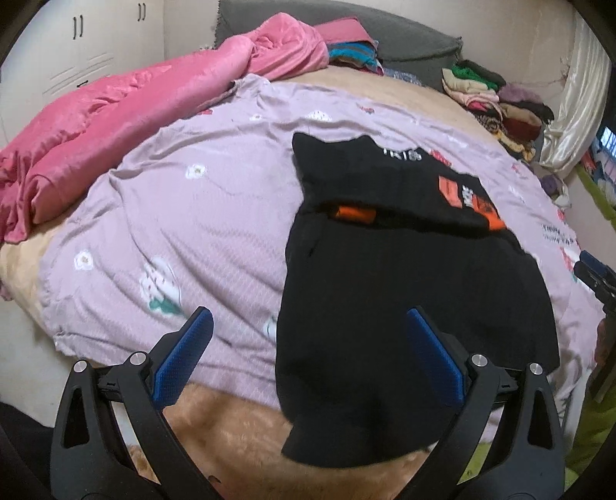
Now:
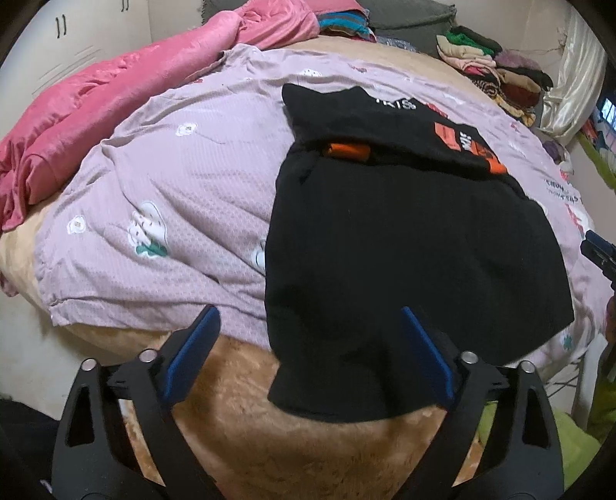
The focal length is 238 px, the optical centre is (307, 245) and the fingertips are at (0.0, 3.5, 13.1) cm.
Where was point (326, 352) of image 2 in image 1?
[329, 413]
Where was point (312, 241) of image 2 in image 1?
[319, 318]
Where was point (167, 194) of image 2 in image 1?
[179, 251]
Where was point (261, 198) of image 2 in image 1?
[271, 265]
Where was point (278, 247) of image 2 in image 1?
[289, 317]
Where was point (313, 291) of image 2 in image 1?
[319, 363]
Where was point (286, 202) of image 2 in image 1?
[295, 271]
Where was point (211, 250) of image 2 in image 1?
[225, 318]
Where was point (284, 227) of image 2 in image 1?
[294, 297]
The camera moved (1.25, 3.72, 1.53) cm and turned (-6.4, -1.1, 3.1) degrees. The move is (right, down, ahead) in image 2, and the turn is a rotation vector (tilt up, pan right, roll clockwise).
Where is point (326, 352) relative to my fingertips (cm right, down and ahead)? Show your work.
Match in image 1: (329, 413)
Lens distortion: too large to triangulate
Estimated depth: about 13.3 cm
Right of the camera: about 1.1 cm
Down from the camera: about 6.5 cm
From the fingertips = (right, down, depth) - fingertips = (1.1, 6.5, 13.3) - (0.0, 3.5, 13.1) = (1.1, 3.0, 0.2) cm
Would the fingertips close on that exact spot? no
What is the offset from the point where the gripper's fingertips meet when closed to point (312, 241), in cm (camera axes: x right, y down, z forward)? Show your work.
Match in image 1: (319, 318)
Lens distortion: small
Without the rotation = (319, 318) rotated by (6.4, 1.1, -3.1) degrees = (326, 289)
Parallax in y = 289 - 241 = 48 px
Pixels from centre = 289 - 245 = 44 px
Depth = (focal length * move down - pixels from centre * move ahead) / parallax = (238 * 3.72 - 44 * 1.53) / 48 = (885.36 - 67.32) / 48 = 818.04 / 48 = 17.0 cm
Right of the camera = (x - centre x) * depth / focal length = (312 - 307) * 17.0 / 238 = 0.4 cm
Down from the camera = (y - centre y) * depth / focal length = (241 - 245) * 17.0 / 238 = -0.3 cm
From the fingertips = (right, down, depth) - fingertips = (0.4, -0.3, 17.0) - (0.0, 3.5, 13.1) = (0.4, -3.8, 3.9) cm
Would the fingertips close on that exact spot? no
